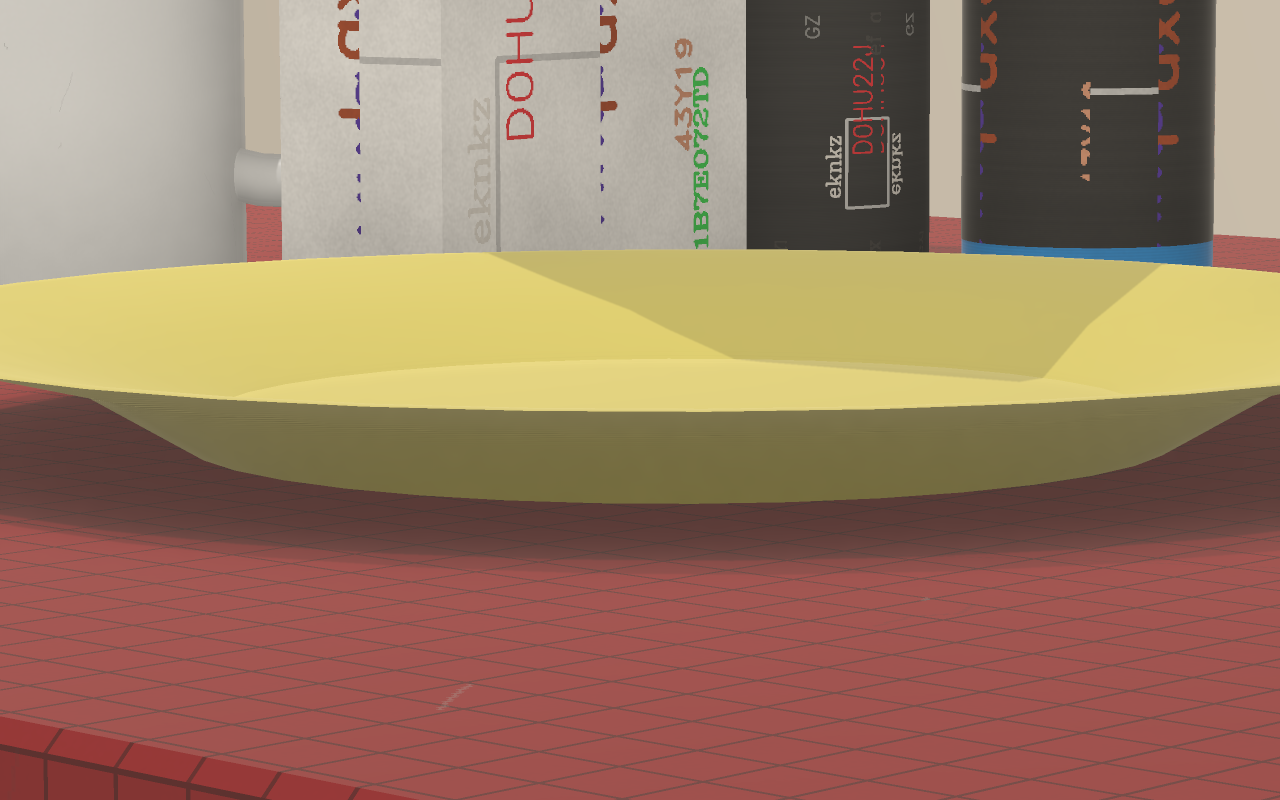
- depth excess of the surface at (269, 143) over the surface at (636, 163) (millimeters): 4492
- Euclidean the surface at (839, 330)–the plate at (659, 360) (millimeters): 30
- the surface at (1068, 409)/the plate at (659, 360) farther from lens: plate at (659, 360)
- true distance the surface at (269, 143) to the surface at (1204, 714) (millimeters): 4900
